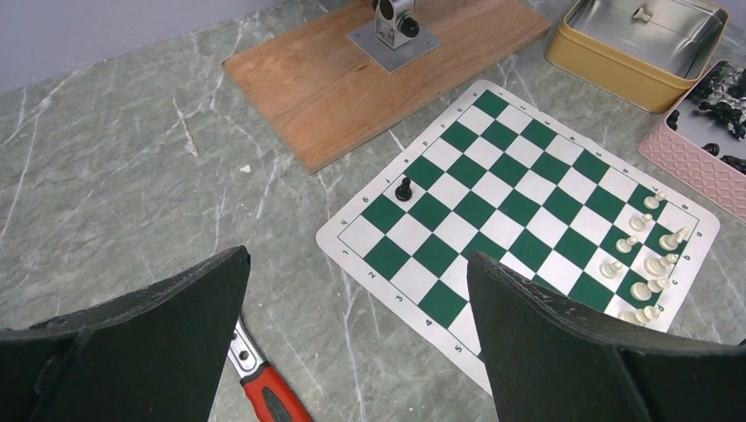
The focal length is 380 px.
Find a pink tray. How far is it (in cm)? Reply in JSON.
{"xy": [667, 149], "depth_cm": 44.7}
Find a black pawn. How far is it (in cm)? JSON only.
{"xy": [402, 191], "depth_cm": 43.0}
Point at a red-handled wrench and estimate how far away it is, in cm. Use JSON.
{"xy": [250, 364], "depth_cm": 34.6}
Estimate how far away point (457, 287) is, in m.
0.391
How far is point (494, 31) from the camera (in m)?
0.560
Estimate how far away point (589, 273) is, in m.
0.401
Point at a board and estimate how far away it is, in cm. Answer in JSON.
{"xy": [527, 197], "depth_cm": 44.2}
